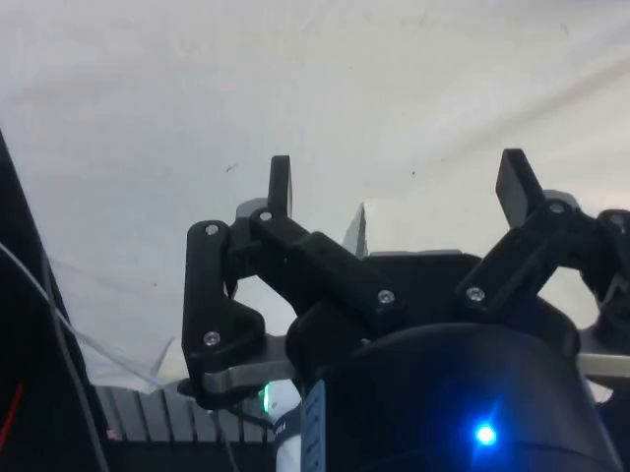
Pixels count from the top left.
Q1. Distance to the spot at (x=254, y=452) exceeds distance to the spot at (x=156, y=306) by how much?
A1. 0.278 meters, approximately.

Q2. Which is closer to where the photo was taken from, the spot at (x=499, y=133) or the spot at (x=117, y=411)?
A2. The spot at (x=499, y=133) sits closer.

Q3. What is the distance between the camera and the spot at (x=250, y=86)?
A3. It's 0.581 meters away.

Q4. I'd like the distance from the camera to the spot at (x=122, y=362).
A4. It's 0.893 meters away.

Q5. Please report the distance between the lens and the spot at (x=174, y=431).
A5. 1.045 meters, roughly.

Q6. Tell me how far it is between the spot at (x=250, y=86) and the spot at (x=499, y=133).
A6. Just about 0.257 meters.

